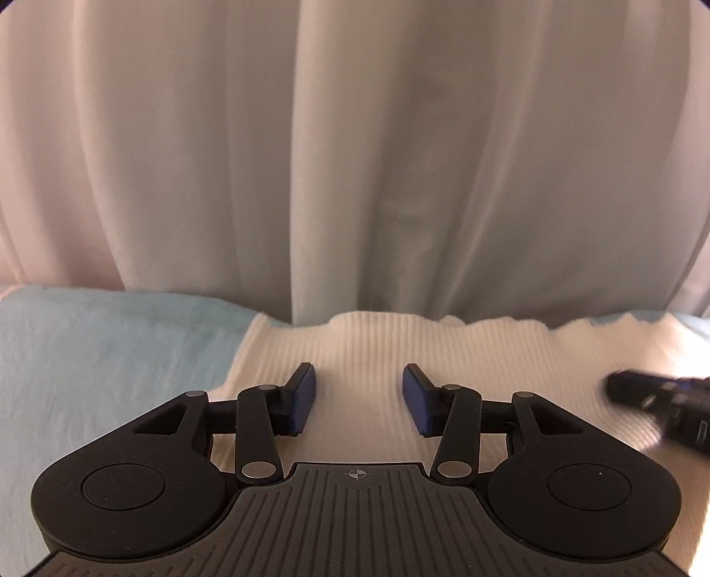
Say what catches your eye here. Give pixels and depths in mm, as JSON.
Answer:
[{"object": "pale curtain", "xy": [355, 155], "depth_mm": 200}, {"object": "white ribbed knit garment", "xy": [377, 342], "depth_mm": 169}, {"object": "light blue sheet", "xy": [110, 354], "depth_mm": 178}]

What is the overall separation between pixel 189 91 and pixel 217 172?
0.220 ft

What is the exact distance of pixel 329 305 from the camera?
0.885 feet

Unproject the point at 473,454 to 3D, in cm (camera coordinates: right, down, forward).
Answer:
(2.7, 3.7, 6.6)

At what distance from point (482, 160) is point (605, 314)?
26.0 cm

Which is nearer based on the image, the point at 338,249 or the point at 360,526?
the point at 360,526

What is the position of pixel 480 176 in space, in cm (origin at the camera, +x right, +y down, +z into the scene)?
(9.6, -9.0, 23.3)

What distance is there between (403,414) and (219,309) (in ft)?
0.574

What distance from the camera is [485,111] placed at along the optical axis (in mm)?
202

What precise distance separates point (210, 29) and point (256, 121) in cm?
8.1

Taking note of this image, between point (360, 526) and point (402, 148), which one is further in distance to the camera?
point (402, 148)

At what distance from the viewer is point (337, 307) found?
0.898 feet

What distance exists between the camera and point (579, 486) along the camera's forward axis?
4.7cm

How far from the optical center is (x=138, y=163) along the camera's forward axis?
20.1 cm

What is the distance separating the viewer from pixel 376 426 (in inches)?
5.28

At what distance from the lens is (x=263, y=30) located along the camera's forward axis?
6.32 inches

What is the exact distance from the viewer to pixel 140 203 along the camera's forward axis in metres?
0.222
